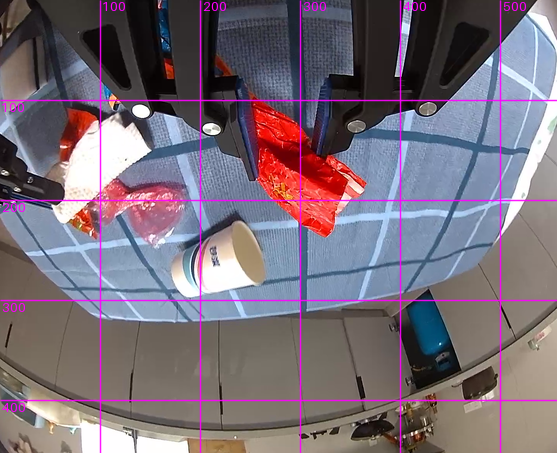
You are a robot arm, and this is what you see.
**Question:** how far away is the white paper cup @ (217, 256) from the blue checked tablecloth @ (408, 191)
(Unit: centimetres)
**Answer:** 21.9

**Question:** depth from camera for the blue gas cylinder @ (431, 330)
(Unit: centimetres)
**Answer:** 129.5

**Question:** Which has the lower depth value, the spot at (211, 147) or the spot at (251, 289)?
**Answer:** spot at (211, 147)

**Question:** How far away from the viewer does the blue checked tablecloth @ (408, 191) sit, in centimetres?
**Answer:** 24.4

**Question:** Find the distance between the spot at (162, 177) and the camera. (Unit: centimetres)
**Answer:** 20.4

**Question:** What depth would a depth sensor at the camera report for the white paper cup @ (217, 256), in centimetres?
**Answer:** 21.6

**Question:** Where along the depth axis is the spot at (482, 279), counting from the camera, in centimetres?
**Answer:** 96.7

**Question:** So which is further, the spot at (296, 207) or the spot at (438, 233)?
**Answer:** spot at (438, 233)

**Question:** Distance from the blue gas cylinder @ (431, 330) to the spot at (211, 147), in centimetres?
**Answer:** 175.9

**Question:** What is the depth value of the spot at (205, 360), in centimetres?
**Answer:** 100.0

